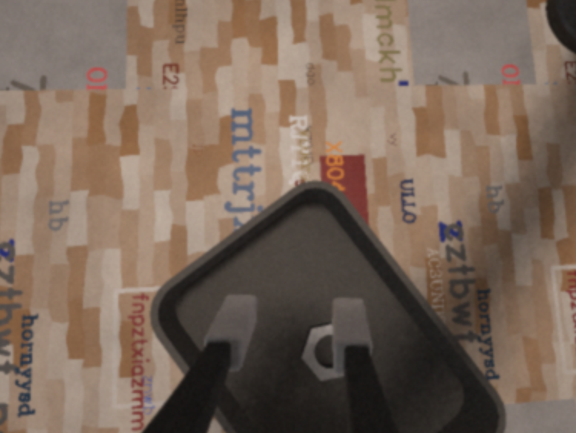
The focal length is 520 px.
Question: Which of the spot at pixel <450, 5> or the nut at pixel <307, 352> is the shorter distance from the camera?
Answer: the nut at pixel <307, 352>

Question: Compute the depth of the bin at pixel <288, 392> in camera coordinates.
Answer: approximately 41.1 cm

Question: Is the spot at pixel <400, 117> out past 100 cm from the camera?
Answer: no

Question: Depth estimate for the spot at pixel <52, 314>, please.
Answer: approximately 41.6 cm

Question: So how far is the bin at pixel <288, 392> from the nut at pixel <307, 352>?
Answer: approximately 4.1 cm

Question: how far away is the spot at pixel <129, 369> from the camera in this shot
Answer: approximately 41.3 cm

Question: Guess how far the spot at pixel <8, 163> is from the lens.
Answer: approximately 42.7 cm

Question: Distance, the spot at pixel <52, 314> to the spot at pixel <400, 117>?
Answer: approximately 32.0 cm

